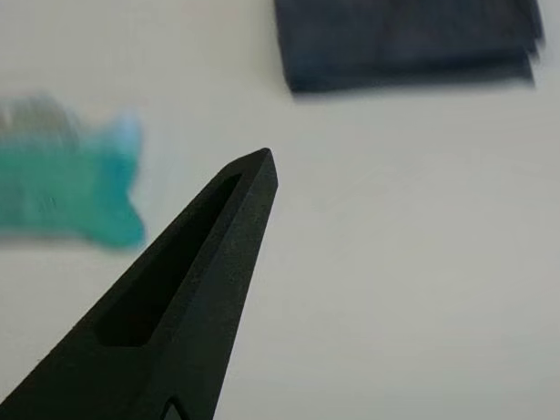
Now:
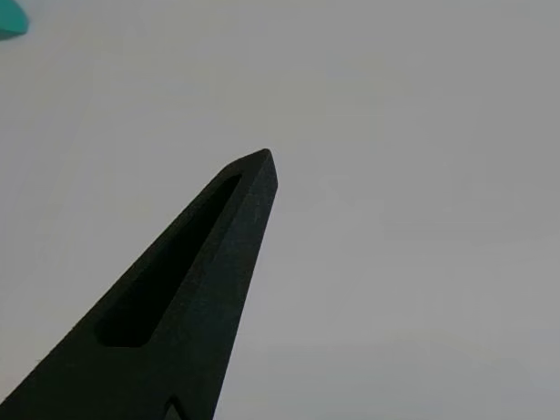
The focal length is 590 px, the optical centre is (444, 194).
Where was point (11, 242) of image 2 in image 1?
out of view
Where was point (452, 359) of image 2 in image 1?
out of view
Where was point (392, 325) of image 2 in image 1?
out of view
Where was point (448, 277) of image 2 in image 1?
out of view
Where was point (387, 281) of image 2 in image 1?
out of view
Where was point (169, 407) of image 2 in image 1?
on the gripper
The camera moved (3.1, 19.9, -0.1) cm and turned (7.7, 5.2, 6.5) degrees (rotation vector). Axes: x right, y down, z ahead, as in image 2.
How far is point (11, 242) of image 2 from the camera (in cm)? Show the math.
Same point in image 1: out of view, so can't triangulate
Estimated depth ≈ 28.6 cm
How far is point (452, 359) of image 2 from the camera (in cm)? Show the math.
Same point in image 1: out of view, so can't triangulate
Estimated depth ≈ 28.8 cm
